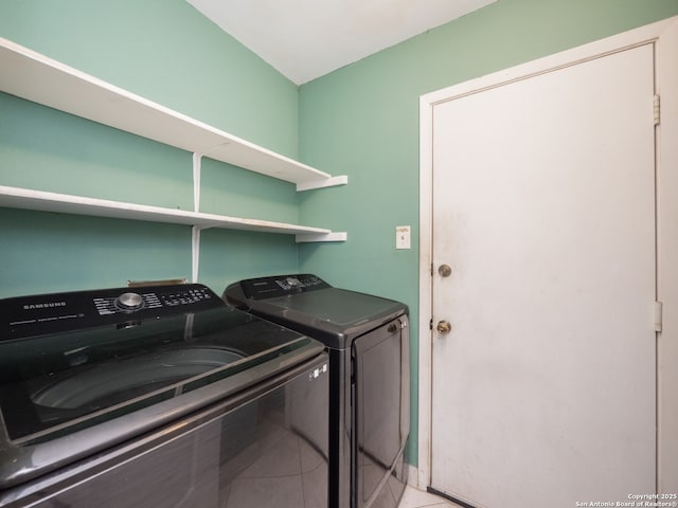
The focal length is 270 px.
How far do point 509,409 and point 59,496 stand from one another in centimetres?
162

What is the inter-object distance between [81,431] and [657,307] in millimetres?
1814

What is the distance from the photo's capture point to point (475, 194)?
4.73 ft

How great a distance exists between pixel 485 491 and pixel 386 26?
2.58m

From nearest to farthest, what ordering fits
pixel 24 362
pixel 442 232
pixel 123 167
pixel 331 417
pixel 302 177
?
pixel 24 362 < pixel 331 417 < pixel 123 167 < pixel 442 232 < pixel 302 177

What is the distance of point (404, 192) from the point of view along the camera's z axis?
1.65 meters

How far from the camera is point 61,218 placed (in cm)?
107

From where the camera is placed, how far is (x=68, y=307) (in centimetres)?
93

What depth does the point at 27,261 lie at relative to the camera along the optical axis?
994 millimetres

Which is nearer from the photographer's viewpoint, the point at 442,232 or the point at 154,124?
the point at 154,124

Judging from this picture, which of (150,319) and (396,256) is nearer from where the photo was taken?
(150,319)

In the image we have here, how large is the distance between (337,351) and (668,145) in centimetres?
151

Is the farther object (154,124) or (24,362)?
(154,124)

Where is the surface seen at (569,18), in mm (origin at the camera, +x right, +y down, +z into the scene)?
(1044, -1068, 1237)

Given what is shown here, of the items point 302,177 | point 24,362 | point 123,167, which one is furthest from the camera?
point 302,177

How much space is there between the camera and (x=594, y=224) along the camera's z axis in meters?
1.19

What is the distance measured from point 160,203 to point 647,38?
223 centimetres

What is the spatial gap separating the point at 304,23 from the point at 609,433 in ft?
8.20

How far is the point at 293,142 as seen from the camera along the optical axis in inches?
83.3

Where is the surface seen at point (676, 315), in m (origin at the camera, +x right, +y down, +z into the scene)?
(1.30, 0.24, 1.05)

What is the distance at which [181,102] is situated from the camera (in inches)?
55.8

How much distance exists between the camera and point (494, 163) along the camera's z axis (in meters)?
1.39

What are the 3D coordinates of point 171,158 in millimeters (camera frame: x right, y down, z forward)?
(-859, -491, 1397)
